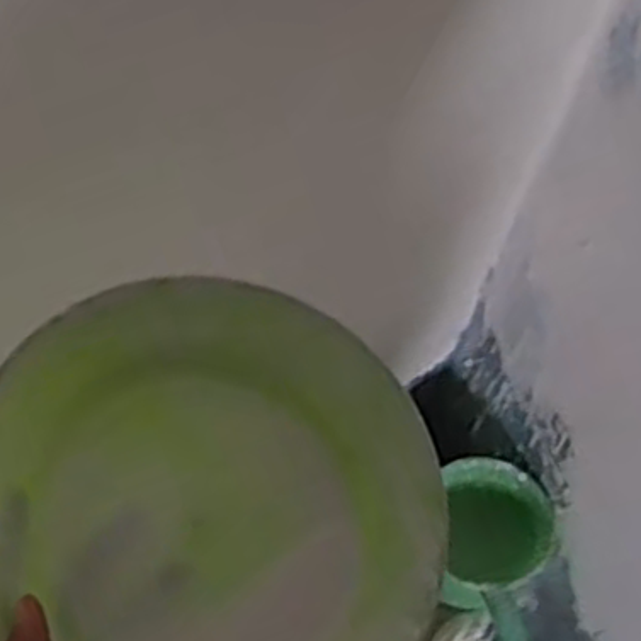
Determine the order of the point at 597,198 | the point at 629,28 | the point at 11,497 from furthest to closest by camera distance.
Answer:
1. the point at 597,198
2. the point at 629,28
3. the point at 11,497

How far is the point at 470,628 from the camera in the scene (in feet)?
3.79

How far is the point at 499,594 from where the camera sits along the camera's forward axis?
1.06 m

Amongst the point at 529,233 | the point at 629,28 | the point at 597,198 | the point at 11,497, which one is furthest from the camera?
the point at 529,233

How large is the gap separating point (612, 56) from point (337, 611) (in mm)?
513

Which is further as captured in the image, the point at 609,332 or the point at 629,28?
the point at 609,332

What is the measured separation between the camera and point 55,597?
459 mm

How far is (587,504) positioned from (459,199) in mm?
339

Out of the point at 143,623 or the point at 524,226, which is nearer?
the point at 143,623

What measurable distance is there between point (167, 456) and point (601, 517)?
688mm

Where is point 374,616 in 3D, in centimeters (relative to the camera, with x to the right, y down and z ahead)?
(2.5, 13.6, 47.6)

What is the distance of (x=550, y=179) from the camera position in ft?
3.12

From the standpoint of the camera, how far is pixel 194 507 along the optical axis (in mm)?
491

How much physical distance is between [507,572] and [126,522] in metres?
0.79

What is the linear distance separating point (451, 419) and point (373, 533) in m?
0.80

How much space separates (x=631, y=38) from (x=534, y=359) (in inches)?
14.60

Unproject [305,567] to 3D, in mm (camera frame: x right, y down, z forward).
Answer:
(-7, 116, 489)

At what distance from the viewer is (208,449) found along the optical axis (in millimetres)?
495

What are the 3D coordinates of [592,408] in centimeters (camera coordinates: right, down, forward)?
(25.5, 8.6, 101.7)

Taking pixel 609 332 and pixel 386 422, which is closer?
pixel 386 422

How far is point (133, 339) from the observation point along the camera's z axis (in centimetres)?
48.4

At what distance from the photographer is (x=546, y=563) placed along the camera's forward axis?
45.84 inches

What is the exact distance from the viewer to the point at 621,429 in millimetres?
984
